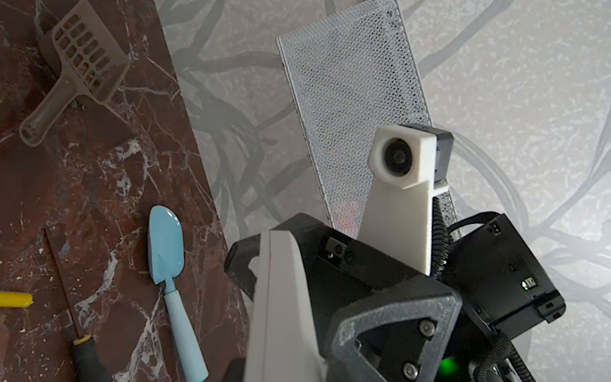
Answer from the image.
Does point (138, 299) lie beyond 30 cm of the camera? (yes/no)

yes

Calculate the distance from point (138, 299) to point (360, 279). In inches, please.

12 in

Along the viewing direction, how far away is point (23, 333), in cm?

33 cm

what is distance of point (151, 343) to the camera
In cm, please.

47 cm

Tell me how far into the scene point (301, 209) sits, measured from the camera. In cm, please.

74 cm

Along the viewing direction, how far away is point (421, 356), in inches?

8 in

